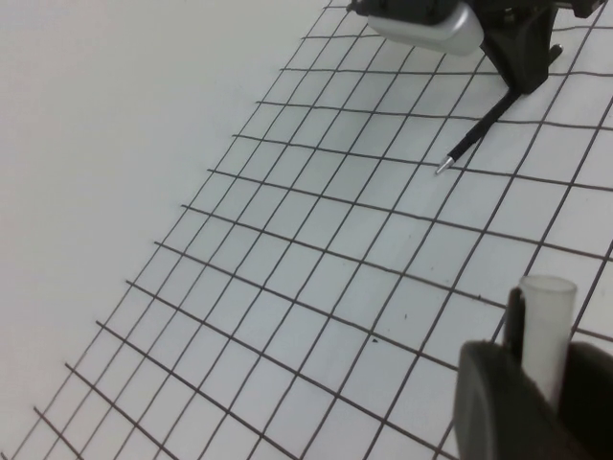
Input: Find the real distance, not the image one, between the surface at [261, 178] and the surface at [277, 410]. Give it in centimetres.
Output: Around 24.7 centimetres.
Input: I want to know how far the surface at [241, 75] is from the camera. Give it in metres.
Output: About 0.620 metres from the camera.
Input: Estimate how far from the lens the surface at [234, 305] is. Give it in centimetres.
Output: It's 48.8 centimetres away.
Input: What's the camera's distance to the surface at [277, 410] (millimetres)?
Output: Close to 405 millimetres.
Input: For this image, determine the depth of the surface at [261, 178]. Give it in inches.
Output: It's about 22.5 inches away.
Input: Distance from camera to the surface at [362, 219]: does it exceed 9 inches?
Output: yep
